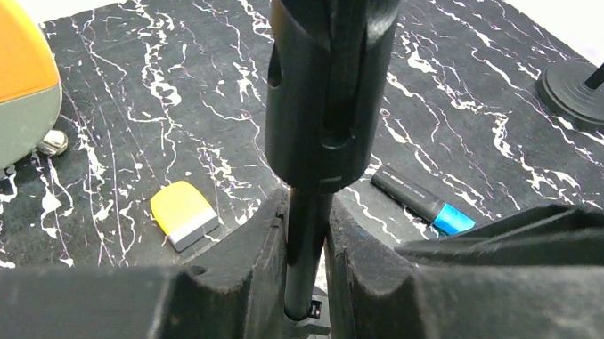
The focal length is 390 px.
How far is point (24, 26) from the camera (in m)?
0.256
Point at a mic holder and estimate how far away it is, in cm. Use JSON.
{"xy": [582, 93], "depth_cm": 48.5}
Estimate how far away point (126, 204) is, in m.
0.352
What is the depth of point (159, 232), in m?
0.340
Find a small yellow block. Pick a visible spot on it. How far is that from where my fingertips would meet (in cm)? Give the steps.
Where the fingertips would meet: at (305, 200), depth ≈ 14.9 cm
Small yellow block: at (183, 213), depth ≈ 33.0 cm
Forward = object depth - fingertip depth = 33.0 - 14.9 = 18.1 cm
Right of the fingertips ≈ -10.7 cm
Down from the fingertips ≈ 3.2 cm
Total distance = √(forward² + right² + down²) = √(18.1² + (-10.7)² + 3.2²) = 21.3 cm
